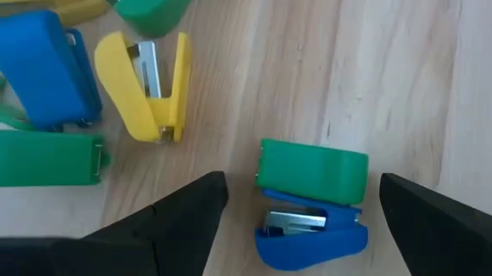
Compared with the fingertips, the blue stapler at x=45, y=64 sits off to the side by 7.1 cm to the left.
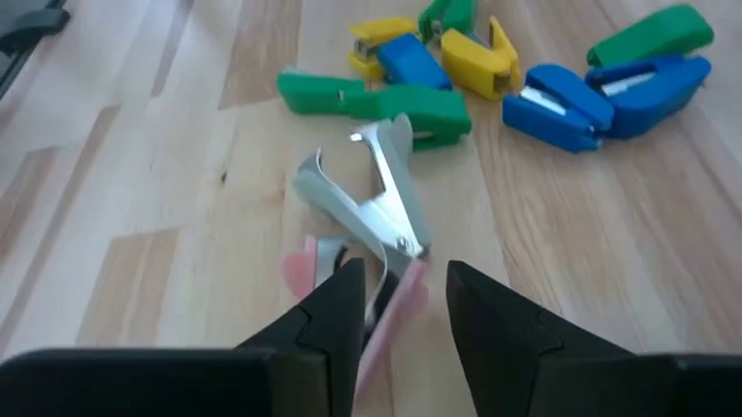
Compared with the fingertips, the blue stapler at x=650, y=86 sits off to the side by 9.4 cm to the right.
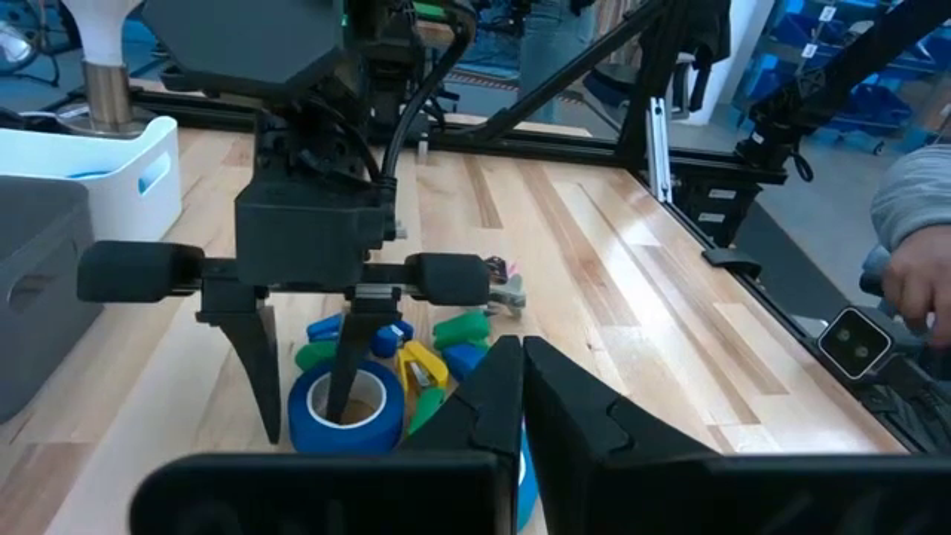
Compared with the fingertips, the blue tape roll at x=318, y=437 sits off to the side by 9.0 cm to the left.
